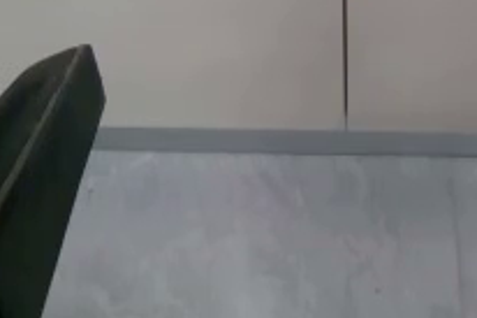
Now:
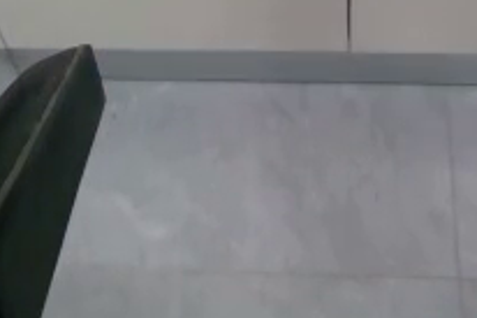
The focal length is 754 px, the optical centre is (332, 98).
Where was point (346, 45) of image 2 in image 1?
[341, 120]
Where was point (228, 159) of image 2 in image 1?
[214, 243]
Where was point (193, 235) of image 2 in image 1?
out of view
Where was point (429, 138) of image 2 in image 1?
[434, 219]
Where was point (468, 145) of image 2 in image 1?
out of view
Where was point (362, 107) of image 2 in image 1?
[361, 184]
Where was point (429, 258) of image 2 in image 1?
out of view
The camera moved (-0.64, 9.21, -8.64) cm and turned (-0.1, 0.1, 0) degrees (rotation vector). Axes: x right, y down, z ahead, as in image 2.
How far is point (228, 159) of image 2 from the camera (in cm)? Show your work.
Same point in image 1: (214, 243)
Lens distortion: small
Corrected for the turn = (214, 243) rotated by (0.1, -0.1, 0) degrees = (213, 242)
Disparity in y = 242 - 159 = 83 px
Pixels from centre = 242 - 98 = 144 px
Depth = (focal length · move down - pixels from centre · move ahead) / disparity = (754 · 9.21 - 144 · (-8.64)) / 83 = (6944.34 - (-1244.16)) / 83 = 8188.5 / 83 = 98.7 cm
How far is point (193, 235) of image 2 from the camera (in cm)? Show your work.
Same point in image 1: out of view, so can't triangulate
Depth ≈ 90.1 cm
